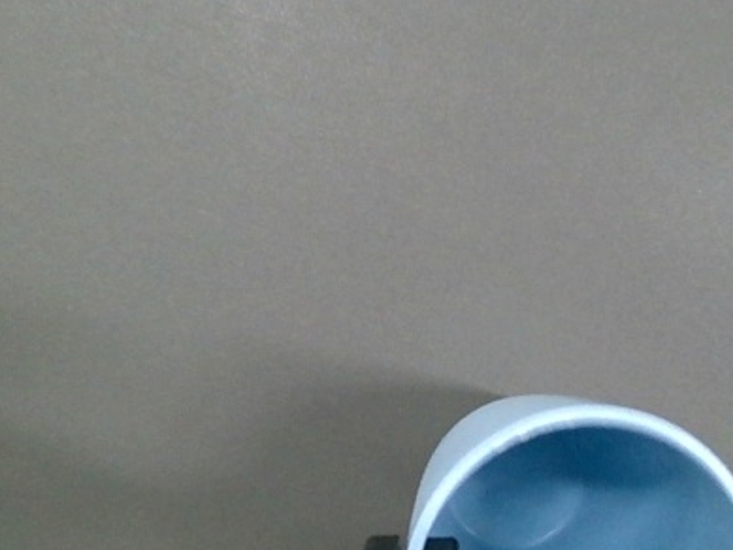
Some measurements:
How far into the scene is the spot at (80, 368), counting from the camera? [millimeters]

About 257 millimeters from the camera.

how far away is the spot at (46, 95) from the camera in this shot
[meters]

The camera is 0.256 meters from the spot at (46, 95).

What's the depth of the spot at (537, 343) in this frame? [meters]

It's roughly 0.247 meters from the lens.

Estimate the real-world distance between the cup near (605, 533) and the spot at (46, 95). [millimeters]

Approximately 227 millimeters.

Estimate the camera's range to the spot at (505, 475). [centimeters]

It's about 23.9 centimeters away.

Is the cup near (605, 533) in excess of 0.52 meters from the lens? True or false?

false

